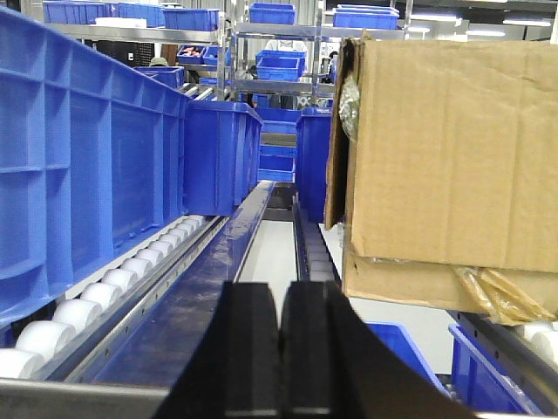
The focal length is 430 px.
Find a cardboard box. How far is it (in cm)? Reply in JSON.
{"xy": [445, 148], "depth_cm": 30.3}
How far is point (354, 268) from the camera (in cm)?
32.9
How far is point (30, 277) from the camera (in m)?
0.26
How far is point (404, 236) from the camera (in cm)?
31.0
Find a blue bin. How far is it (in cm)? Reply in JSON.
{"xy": [78, 166], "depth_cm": 32.0}
